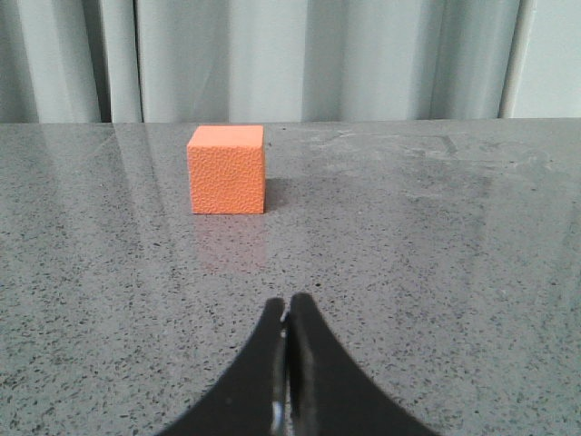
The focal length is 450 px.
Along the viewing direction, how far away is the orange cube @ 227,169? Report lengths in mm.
It's roughly 358 millimetres from the lens.
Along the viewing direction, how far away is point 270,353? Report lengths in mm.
It's roughly 85 millimetres from the lens.
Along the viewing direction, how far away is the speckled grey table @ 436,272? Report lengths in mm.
It's roughly 295 millimetres from the lens.
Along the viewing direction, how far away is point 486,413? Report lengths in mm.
It's roughly 196 millimetres from the lens.
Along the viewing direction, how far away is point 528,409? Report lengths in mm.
It's roughly 198 millimetres from the lens.
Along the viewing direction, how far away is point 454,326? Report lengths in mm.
It's roughly 247 millimetres from the lens.
